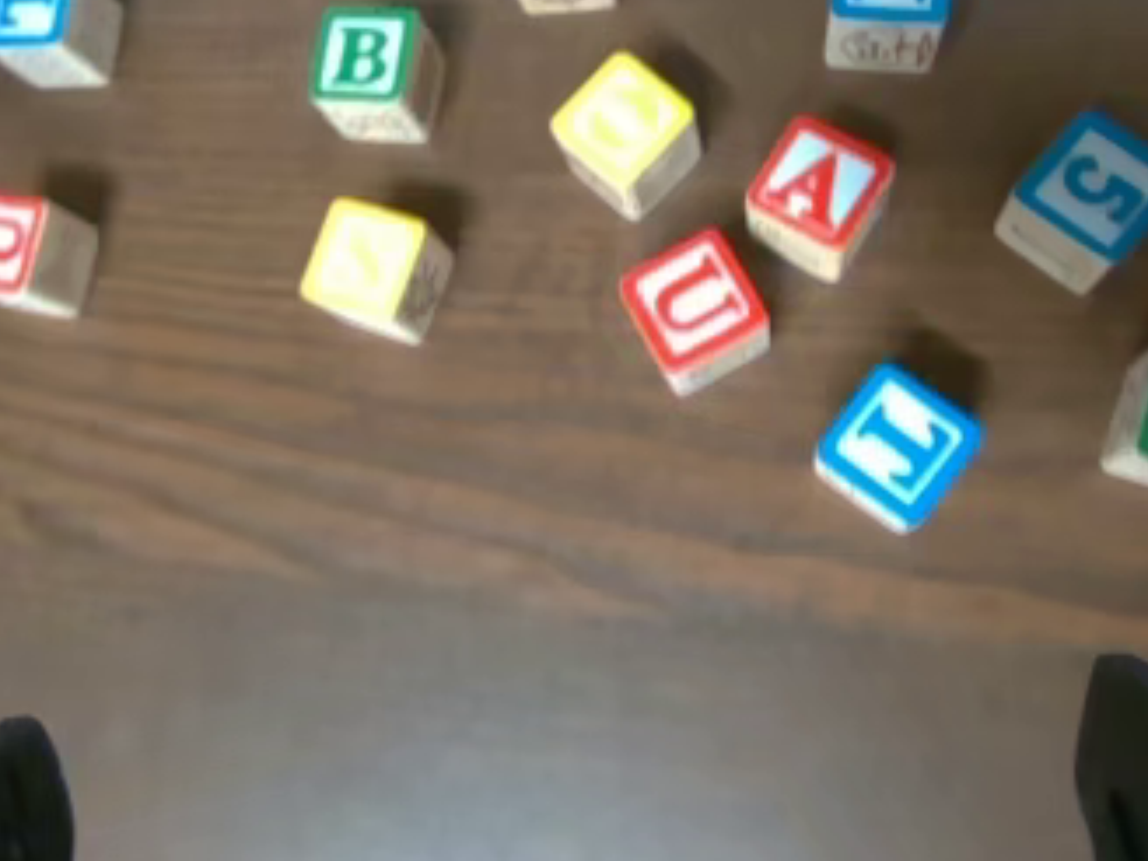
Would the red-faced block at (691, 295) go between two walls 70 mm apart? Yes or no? Yes
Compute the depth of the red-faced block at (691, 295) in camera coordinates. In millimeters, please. 298
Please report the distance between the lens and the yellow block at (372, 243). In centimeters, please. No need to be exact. 32
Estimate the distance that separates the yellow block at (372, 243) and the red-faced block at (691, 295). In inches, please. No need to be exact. 4
